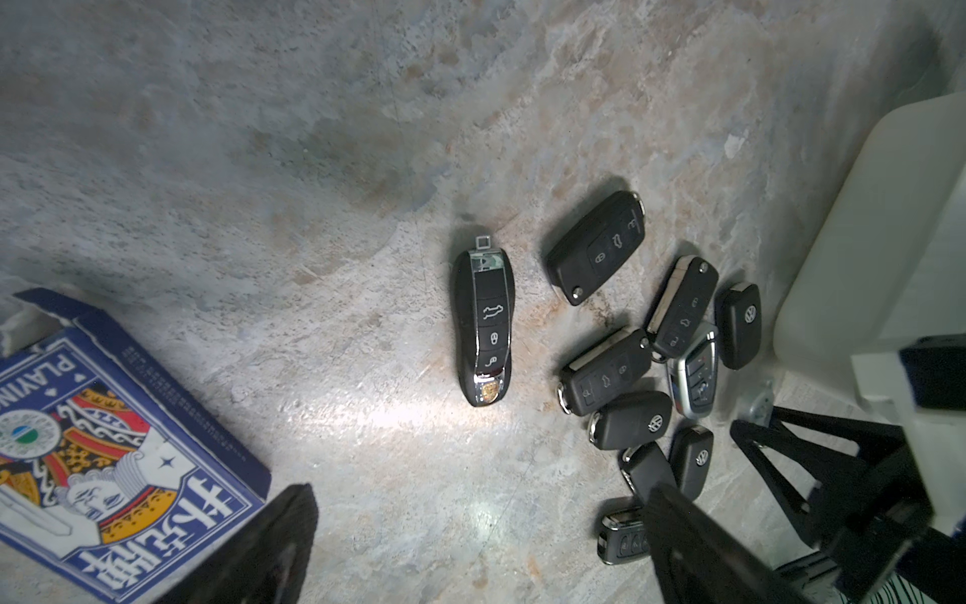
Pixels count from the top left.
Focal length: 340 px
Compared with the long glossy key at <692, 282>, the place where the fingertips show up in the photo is lower.
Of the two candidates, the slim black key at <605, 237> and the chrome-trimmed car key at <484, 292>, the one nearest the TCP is the chrome-trimmed car key.
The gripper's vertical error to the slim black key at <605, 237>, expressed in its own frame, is 3.8 cm up.
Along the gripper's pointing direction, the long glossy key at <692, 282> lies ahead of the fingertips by 13.7 cm.
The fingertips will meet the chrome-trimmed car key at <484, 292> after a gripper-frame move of 0.3 cm right, 2.3 cm up and 8.0 cm forward.
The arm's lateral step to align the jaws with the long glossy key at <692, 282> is 13.7 cm right.
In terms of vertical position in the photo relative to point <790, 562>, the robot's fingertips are further up.
